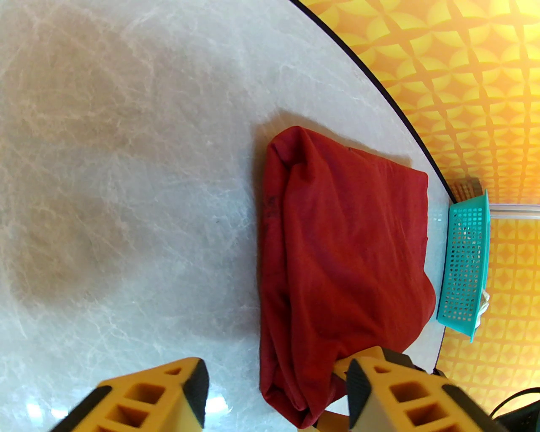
Input: Is the shirt at (346, 253) found on the right side of the jaws from the camera's view? True or false?
Output: true
Input: How far should I advance the hand so its fingertips are level with the shirt at (346, 253)? (in m) Digits only.
Output: 0.104
